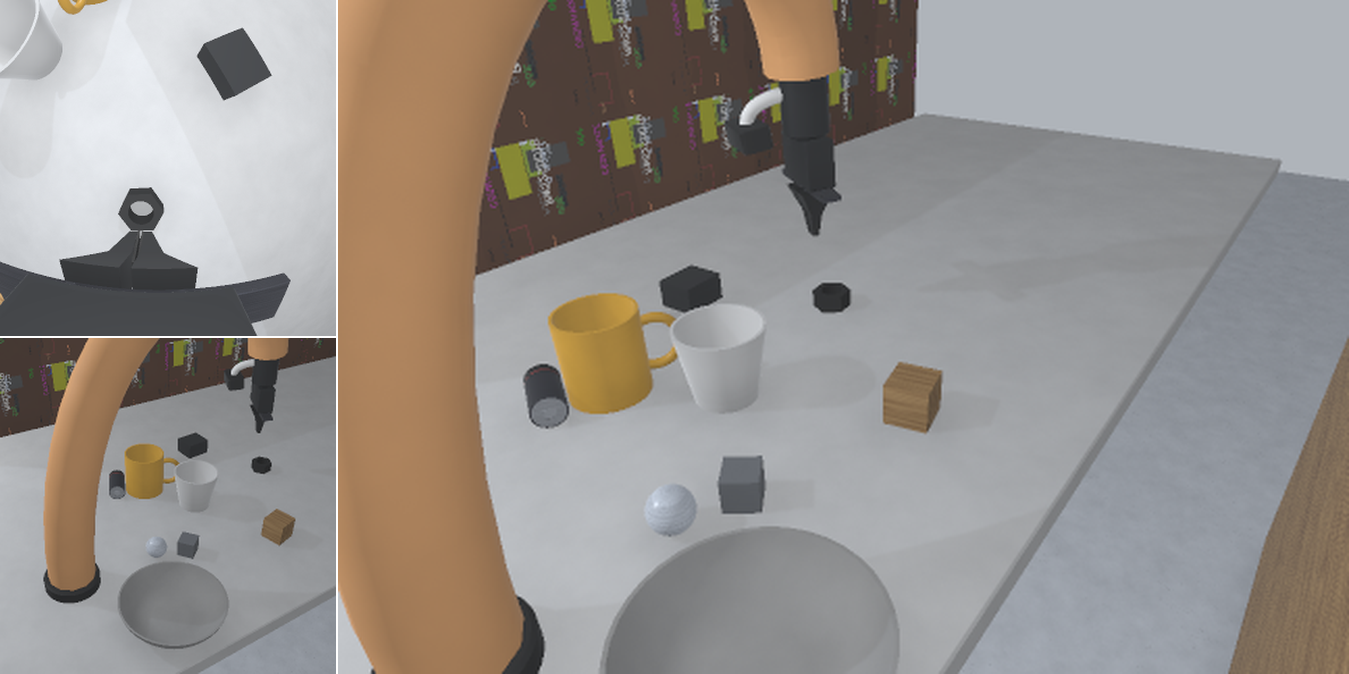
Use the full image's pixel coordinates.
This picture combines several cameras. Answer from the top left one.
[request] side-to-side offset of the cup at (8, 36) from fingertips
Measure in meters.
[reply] It comes to 0.152 meters to the left.
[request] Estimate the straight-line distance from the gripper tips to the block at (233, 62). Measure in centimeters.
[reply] About 15.6 centimeters.
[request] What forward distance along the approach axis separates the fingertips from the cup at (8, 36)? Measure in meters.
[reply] 0.050 meters in the pointing direction.
